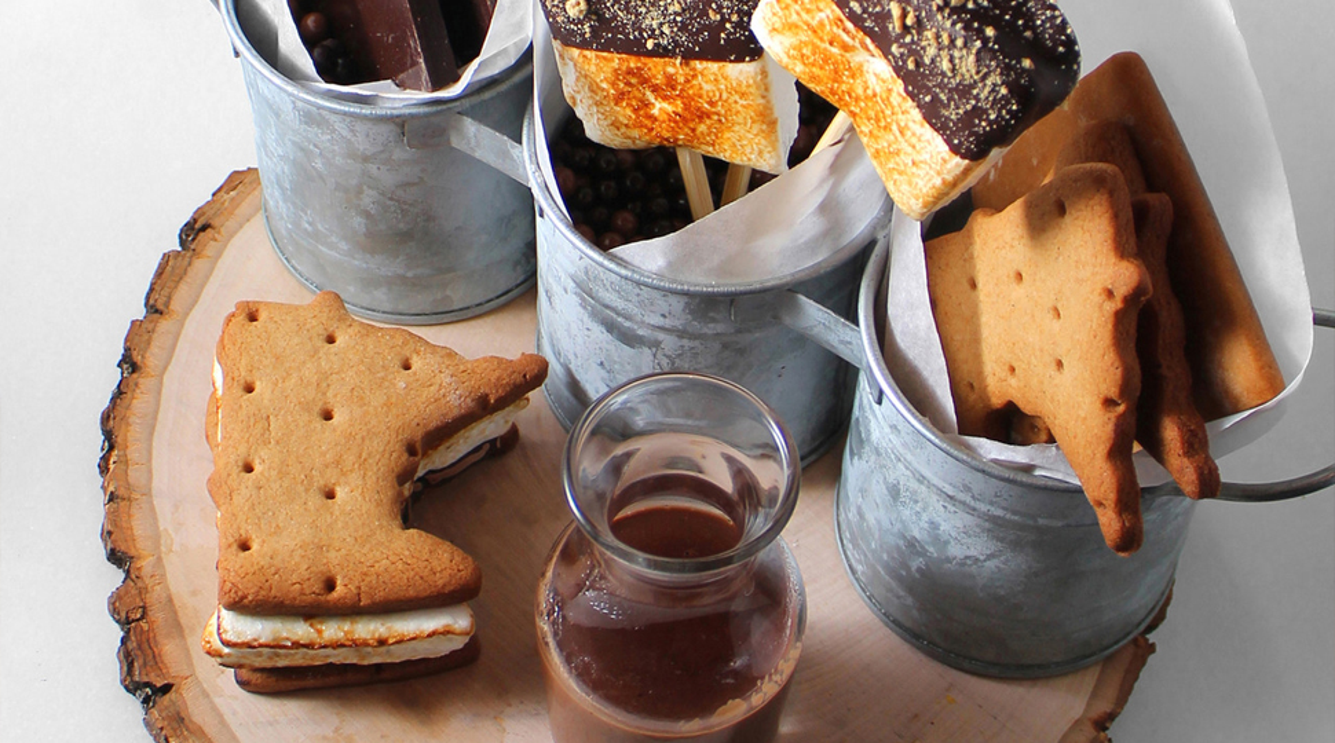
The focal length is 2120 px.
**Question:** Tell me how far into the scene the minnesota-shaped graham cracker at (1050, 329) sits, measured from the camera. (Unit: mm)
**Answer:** Approx. 450 mm.

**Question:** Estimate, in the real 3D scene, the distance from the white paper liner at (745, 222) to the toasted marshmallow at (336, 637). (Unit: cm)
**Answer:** Approx. 13.8 cm.

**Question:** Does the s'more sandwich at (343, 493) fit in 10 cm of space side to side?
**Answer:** Yes.

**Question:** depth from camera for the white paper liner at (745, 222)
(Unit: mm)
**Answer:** Approx. 494 mm.

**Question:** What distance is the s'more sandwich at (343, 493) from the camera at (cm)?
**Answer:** Approx. 51.5 cm.

